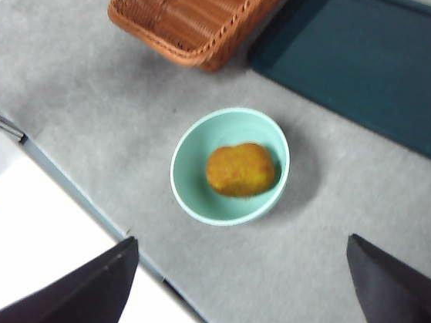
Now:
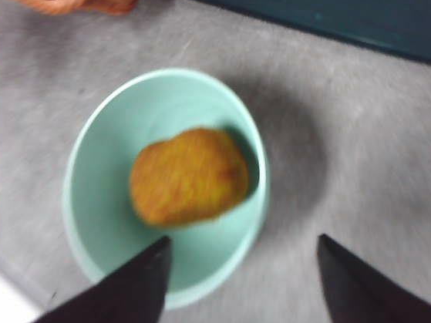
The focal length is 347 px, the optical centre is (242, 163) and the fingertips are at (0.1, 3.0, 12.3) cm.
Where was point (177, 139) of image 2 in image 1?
[240, 145]
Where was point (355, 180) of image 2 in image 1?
[334, 191]
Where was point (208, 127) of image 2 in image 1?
[257, 143]
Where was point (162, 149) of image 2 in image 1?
[230, 150]
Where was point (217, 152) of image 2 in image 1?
[261, 156]
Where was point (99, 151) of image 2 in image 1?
[192, 145]
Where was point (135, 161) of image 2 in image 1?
[211, 154]
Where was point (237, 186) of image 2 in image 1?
[268, 177]
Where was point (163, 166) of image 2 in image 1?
[229, 158]
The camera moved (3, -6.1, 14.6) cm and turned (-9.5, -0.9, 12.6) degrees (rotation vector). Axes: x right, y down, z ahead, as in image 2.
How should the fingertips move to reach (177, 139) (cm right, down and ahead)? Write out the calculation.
Match in image 1: (240, 145)
Lens distortion: small
Corrected for the turn = (240, 145) rotated by (9.5, 0.9, -12.6) degrees = (235, 87)
Parallax in x = 235 - 177 = 58 px
Pixels from centre = 235 - 242 = -7 px
Depth = (focal length × move right - pixels from centre × move ahead) / parallax = (347 × 3 - (-7) × 14.6) / 58 = (1041 - (-102.2)) / 58 = 1143.2 / 58 = 19.7 cm
Right of the camera = (x - centre x) × depth / focal length = (177 - 242) × 19.7 / 347 = -3.7 cm
Down from the camera = (y - centre y) × depth / focal length = (139 - 163) × 19.7 / 347 = -1.4 cm
From the fingertips = (right, down, depth) - fingertips = (-3.7, -1.4, 19.7) - (0.1, 3.0, 12.3) = (-3.8, -4.4, 7.4) cm
Between the fingers? no
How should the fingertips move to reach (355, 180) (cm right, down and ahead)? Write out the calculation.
Match in image 1: (334, 191)
Lens distortion: small
Corrected for the turn = (334, 191) rotated by (9.5, 0.9, -12.6) degrees = (338, 112)
Parallax in y = 112 - 180 = -68 px
Pixels from centre = 112 - 163 = -51 px
Depth = (focal length × move down - pixels from centre × move ahead) / parallax = (347 × (-6.1) - (-51) × 14.6) / (-68) = (-2116.7 - (-744.6)) / (-68) = -1372.1 / (-68) = 20.2 cm
Right of the camera = (x - centre x) × depth / focal length = (355 - 242) × 20.2 / 347 = 6.6 cm
Down from the camera = (y - centre y) × depth / focal length = (180 - 163) × 20.2 / 347 = 1.0 cm
From the fingertips = (right, down, depth) - fingertips = (6.6, 1.0, 20.2) - (0.1, 3.0, 12.3) = (6.5, -2.0, 7.9) cm
Between the fingers? no
